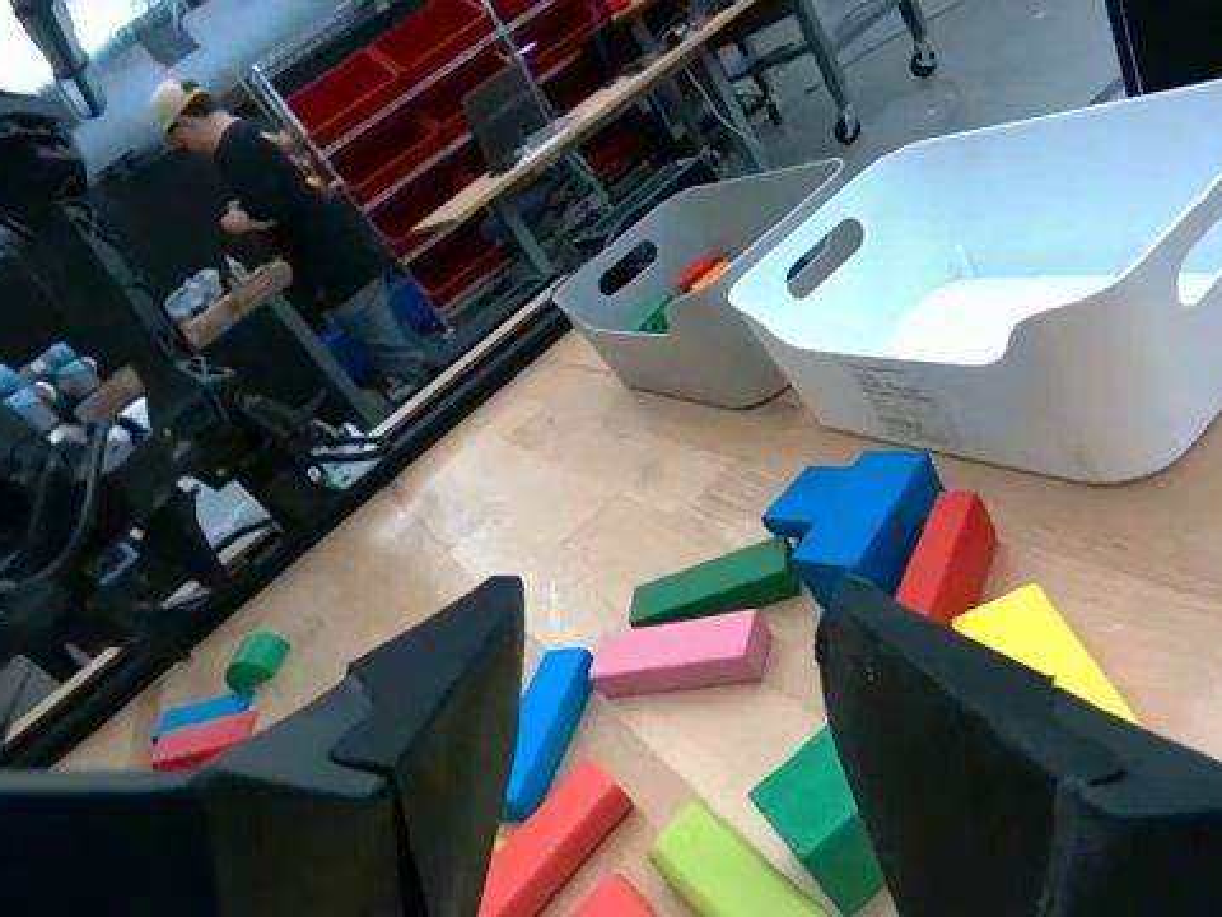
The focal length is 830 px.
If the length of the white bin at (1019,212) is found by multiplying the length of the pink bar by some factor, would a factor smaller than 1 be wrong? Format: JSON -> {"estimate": "yes"}
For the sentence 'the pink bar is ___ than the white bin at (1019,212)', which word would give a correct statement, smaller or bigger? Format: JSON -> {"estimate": "smaller"}
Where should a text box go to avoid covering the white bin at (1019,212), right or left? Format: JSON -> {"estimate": "left"}
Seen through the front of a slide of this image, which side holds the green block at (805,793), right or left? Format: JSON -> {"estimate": "right"}
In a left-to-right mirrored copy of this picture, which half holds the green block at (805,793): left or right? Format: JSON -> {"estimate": "left"}
